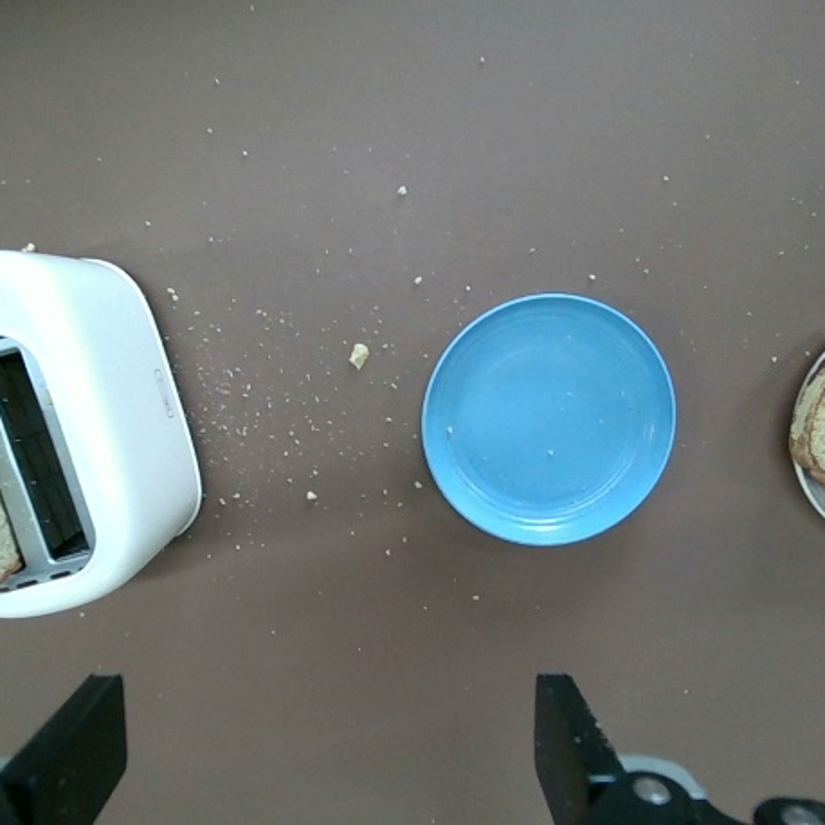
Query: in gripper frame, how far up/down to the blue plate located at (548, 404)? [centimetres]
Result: Move 4 cm up.
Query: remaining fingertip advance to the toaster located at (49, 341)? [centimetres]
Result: 25 cm.
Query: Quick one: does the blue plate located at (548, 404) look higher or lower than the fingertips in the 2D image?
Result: In the 2D image, the blue plate located at (548, 404) appears higher than the fingertips.
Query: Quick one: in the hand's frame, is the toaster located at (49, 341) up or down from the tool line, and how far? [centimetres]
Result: Move the gripper 9 cm up.
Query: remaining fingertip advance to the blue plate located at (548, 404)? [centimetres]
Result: 40 cm.
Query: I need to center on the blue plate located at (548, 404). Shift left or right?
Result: Easy: right.
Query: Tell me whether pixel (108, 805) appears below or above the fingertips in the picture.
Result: Pixel (108, 805) appears below the fingertips in the picture.
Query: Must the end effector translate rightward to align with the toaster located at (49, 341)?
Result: No.
